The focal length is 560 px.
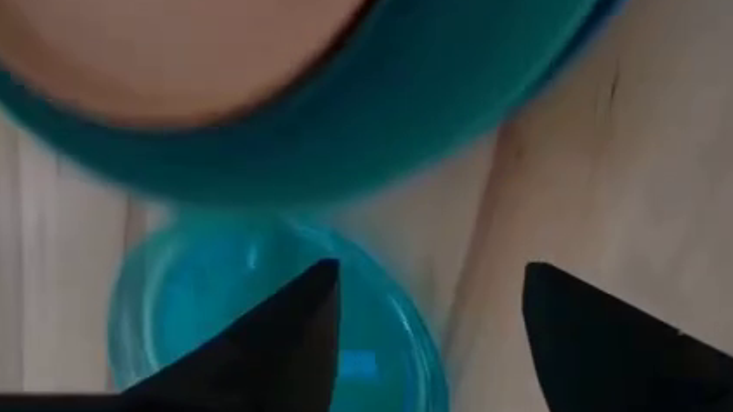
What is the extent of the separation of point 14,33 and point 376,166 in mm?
125

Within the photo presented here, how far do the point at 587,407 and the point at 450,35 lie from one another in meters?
0.108

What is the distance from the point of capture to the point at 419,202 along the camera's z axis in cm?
20.5

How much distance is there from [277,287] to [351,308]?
31 millimetres

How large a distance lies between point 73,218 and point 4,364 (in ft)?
0.321

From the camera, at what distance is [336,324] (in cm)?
10.2

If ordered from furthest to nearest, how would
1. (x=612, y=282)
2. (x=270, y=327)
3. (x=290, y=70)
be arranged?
(x=612, y=282) > (x=290, y=70) > (x=270, y=327)

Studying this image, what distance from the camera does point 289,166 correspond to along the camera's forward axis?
7.01 inches

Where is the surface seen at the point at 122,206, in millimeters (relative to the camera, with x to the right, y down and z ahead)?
(-102, 0, 239)

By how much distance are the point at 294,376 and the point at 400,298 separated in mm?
147

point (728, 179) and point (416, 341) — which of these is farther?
point (416, 341)

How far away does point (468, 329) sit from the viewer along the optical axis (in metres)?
0.215

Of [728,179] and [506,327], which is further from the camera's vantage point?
[506,327]

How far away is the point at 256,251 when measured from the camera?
22.5 centimetres

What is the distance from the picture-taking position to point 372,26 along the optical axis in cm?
16.1

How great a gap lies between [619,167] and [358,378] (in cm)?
12.9

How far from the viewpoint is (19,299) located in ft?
0.886

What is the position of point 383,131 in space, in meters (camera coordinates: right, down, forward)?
(0.005, -0.022, 0.168)

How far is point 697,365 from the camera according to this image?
6.5 centimetres

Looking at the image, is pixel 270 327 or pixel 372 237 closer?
pixel 270 327

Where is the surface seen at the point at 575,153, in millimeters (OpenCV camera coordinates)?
(70, -17, 186)

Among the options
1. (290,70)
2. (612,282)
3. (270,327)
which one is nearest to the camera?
(270,327)

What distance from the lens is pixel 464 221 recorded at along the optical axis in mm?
203
